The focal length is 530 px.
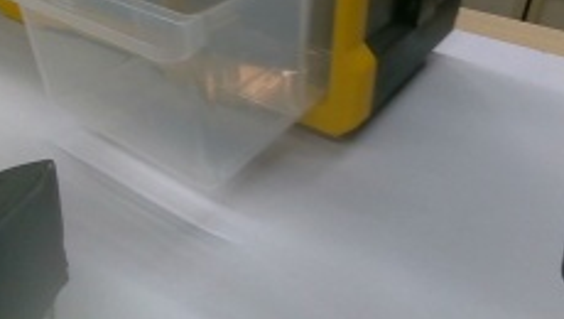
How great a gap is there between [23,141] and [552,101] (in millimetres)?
311

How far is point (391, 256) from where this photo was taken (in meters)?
0.227

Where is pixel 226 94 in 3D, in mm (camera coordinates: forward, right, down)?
(210, -22, -26)

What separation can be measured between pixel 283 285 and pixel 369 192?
0.230 ft

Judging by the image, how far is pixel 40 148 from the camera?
0.280 metres

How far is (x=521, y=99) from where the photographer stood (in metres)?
0.332

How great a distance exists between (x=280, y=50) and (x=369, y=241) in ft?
0.298

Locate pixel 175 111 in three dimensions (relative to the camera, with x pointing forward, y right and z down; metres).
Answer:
(0.211, -0.043, -0.019)

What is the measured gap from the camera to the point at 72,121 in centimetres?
30.2

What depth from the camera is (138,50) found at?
0.604ft

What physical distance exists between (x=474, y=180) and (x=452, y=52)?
0.141 meters

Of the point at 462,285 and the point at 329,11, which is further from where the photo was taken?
the point at 329,11

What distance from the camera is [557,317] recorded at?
0.205m

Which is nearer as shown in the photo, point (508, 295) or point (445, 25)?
point (508, 295)

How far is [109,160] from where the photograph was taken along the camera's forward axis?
0.274 m

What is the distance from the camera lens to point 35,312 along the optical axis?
0.081 m
